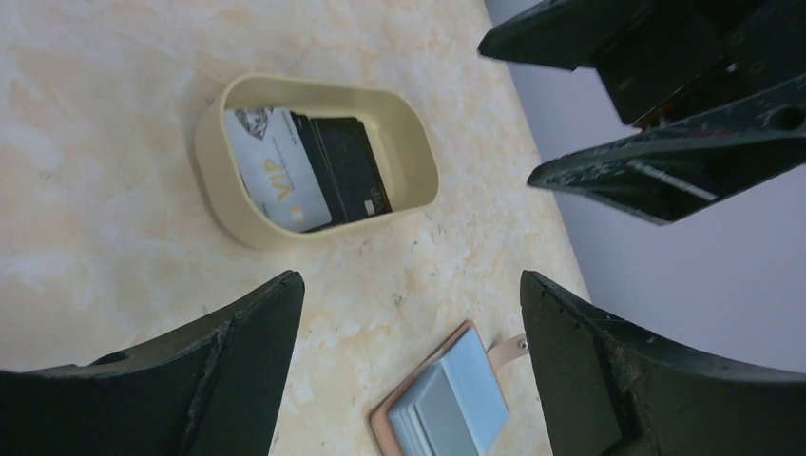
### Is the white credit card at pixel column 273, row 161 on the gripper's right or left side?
left

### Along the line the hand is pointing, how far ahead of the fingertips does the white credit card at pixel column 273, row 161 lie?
0.121 metres

